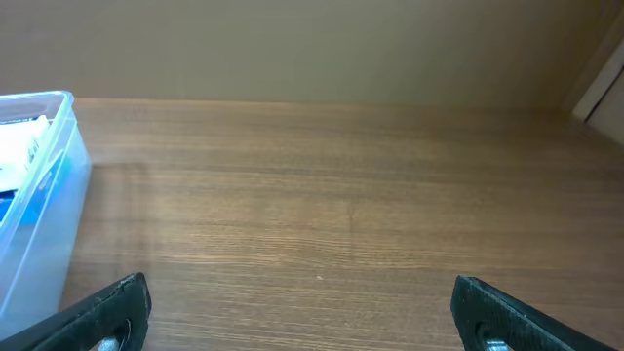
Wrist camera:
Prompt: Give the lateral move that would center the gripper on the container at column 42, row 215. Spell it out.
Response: left: two hundred eighteen millimetres

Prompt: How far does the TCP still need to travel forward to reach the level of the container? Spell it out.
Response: one hundred forty-four millimetres

